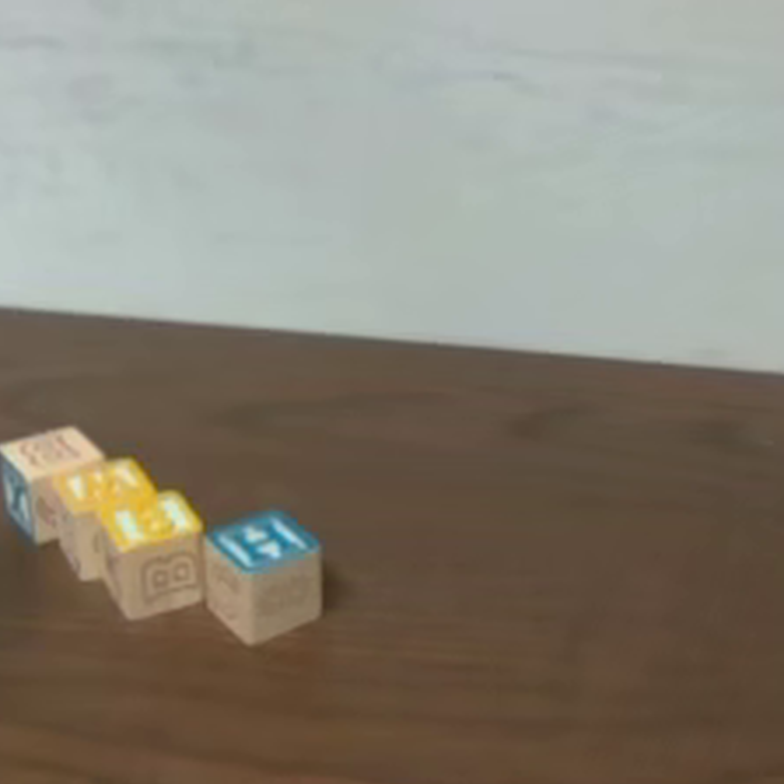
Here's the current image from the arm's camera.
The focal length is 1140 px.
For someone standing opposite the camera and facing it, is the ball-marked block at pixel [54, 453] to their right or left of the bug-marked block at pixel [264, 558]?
right

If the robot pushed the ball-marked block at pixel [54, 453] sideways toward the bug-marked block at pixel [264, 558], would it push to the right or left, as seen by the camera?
right

